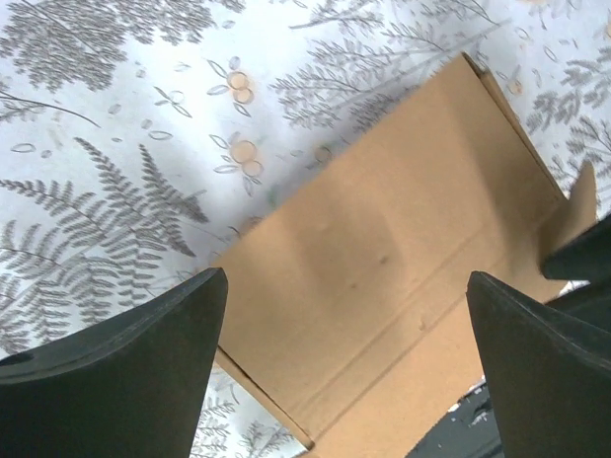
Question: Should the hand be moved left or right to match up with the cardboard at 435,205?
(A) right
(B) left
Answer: (A) right

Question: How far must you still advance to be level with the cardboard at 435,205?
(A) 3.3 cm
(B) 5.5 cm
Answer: (B) 5.5 cm

